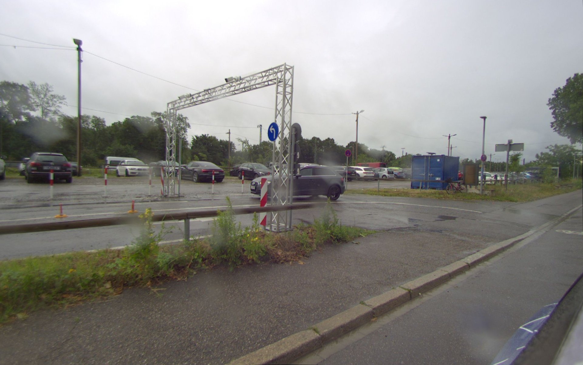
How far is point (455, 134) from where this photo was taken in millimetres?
57763

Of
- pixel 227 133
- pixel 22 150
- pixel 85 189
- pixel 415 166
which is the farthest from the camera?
pixel 22 150

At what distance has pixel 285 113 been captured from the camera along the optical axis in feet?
21.7

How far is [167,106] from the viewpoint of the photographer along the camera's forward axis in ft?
38.3

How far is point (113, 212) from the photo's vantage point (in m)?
7.85

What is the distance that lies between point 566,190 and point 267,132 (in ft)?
101

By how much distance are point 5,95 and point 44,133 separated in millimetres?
11107

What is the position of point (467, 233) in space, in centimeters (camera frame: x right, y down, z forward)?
(449, 131, 752)

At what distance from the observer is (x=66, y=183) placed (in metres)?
15.9

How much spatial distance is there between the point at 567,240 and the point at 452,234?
107 inches

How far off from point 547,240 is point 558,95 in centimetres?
8610

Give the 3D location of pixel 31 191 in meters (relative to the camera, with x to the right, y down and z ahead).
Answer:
(-10.07, 0.47, 11.85)

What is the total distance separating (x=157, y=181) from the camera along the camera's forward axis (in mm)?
20451

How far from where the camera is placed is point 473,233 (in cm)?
759

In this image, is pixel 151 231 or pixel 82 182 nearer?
pixel 151 231

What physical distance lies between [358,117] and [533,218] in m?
29.5

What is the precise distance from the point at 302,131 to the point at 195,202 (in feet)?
16.9

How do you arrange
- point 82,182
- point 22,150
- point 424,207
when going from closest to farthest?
point 424,207 < point 82,182 < point 22,150

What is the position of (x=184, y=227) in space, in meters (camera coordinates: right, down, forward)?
(-2.24, 1.02, 6.58)

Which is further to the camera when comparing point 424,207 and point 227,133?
point 227,133

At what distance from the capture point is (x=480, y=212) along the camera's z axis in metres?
11.7

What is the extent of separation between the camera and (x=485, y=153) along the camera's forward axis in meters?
17.5

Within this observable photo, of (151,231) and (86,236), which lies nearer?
(86,236)
